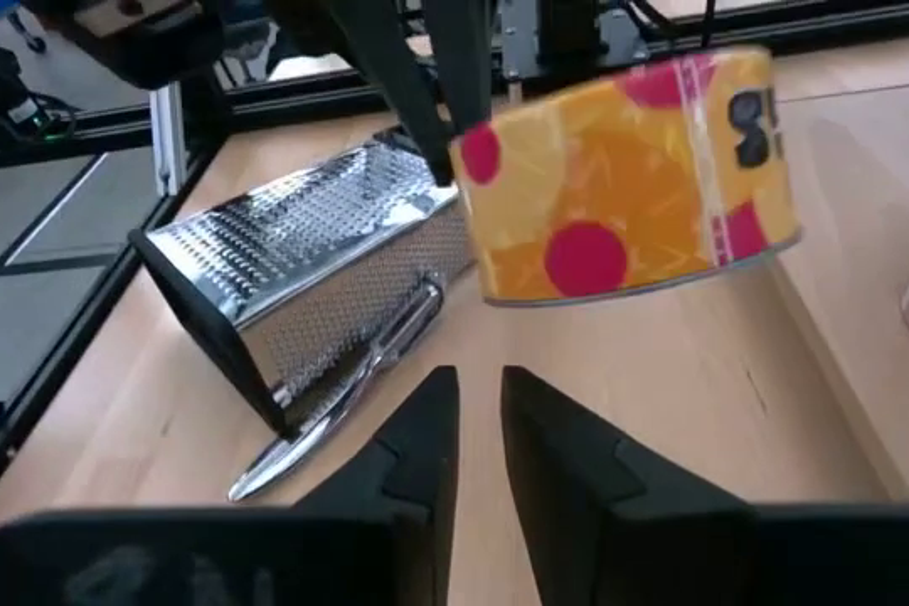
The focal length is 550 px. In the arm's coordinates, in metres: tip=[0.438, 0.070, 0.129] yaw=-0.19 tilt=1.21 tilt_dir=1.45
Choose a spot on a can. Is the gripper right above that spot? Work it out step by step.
Can: at (630, 177)
Where the gripper would land: below the image
Gap right in the image ~ 0.028 m
Gap up in the image ~ 0.006 m
Image right, in the arm's axes = (cos(yaw), sin(yaw)) = (cos(-0.19), sin(-0.19)) = (0.982, -0.189)
Image up, in the arm's axes = (-sin(yaw), cos(yaw)) = (0.189, 0.982)
Move = gap right * image right + gap up * image up = 0.028 * (0.982, -0.189) + 0.006 * (0.189, 0.982) = (0.029, 0.001) m
Goal = tip + move = (0.438, 0.070) + (0.029, 0.001) = (0.467, 0.071) m
Length of the move = sqrt(0.029**2 + 0.001**2) = 0.029 m
Lined up (within 0.02 m)? 0.029 >= 0.02, so no
